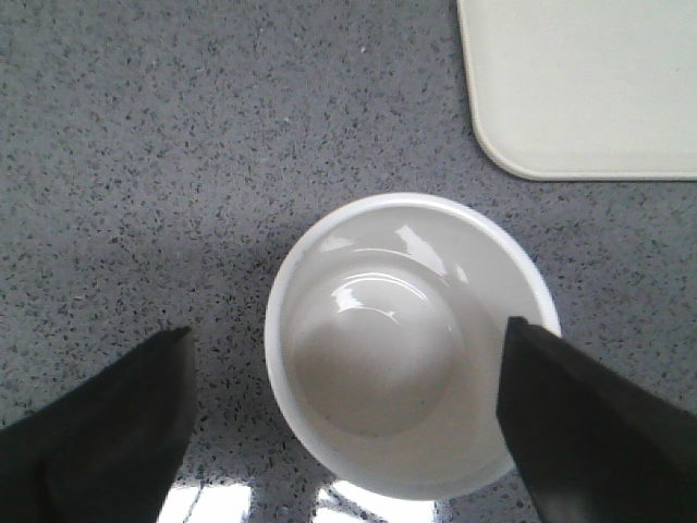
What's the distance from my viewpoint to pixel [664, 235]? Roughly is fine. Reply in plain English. Close to 0.28 m.
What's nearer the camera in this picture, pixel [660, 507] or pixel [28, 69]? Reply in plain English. Pixel [660, 507] is the nearer one.
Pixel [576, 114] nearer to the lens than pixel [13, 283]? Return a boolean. false
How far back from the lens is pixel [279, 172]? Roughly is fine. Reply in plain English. I'd estimate 0.27 m.
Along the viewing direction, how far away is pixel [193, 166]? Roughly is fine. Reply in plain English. About 0.26 m.
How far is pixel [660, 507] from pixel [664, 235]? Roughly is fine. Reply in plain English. Roughly 0.25 m.
